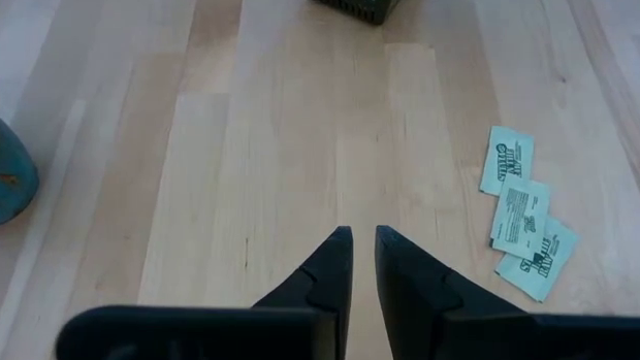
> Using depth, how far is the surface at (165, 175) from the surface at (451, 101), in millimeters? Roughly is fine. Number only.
250
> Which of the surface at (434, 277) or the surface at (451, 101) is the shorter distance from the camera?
surface at (434, 277)
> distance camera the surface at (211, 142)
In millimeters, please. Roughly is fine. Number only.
281
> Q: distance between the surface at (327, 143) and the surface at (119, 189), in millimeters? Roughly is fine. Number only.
172
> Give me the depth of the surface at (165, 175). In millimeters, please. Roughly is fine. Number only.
270
